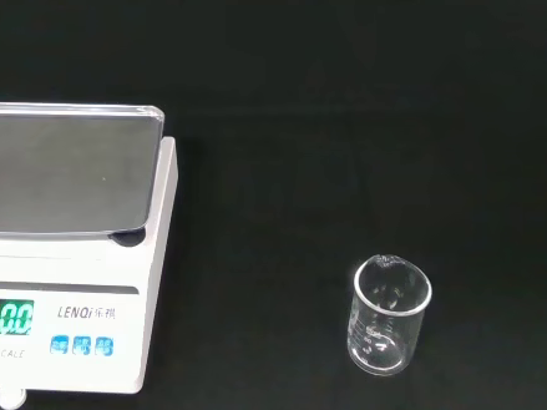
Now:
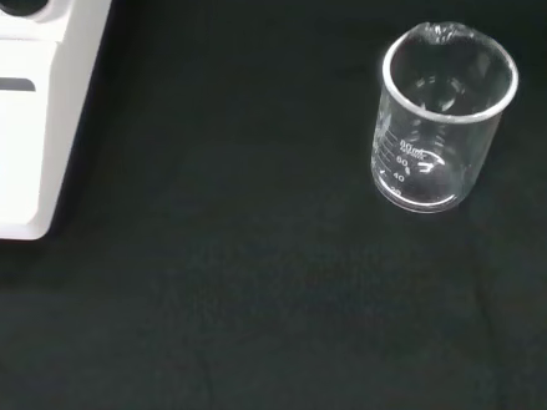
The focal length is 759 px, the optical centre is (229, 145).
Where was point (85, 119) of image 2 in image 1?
[156, 312]
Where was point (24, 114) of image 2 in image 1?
[131, 308]
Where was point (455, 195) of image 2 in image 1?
[401, 362]
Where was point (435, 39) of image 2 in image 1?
[383, 264]
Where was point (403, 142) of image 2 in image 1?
[367, 328]
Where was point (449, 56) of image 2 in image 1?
[392, 274]
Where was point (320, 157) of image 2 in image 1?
[314, 339]
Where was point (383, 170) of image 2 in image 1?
[355, 346]
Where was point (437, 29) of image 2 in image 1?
[384, 258]
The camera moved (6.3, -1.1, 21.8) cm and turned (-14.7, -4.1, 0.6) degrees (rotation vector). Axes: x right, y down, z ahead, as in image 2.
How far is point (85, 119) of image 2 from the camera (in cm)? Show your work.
In image 1: (156, 312)
Lens distortion: small
Without the rotation = (156, 312) rotated by (14.7, 4.1, -0.6) degrees = (213, 115)
Disparity in x = 213 - 85 = 128 px
Pixels from centre = 213 - 229 = -16 px
Depth = (focal length * move right - pixels from centre * move ahead) / disparity = (759 * 6.3 - (-16) * 21.8) / 128 = (4781.7 - (-348.8)) / 128 = 5130.5 / 128 = 40.1 cm
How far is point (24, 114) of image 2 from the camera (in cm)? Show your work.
In image 1: (131, 308)
Lens distortion: small
Without the rotation = (131, 308) rotated by (14.7, 4.1, -0.6) degrees = (188, 111)
Disparity in x = 188 - 24 = 164 px
Pixels from centre = 188 - 229 = -41 px
Depth = (focal length * move right - pixels from centre * move ahead) / disparity = (759 * 6.3 - (-41) * 21.8) / 164 = (4781.7 - (-893.8)) / 164 = 5675.5 / 164 = 34.6 cm
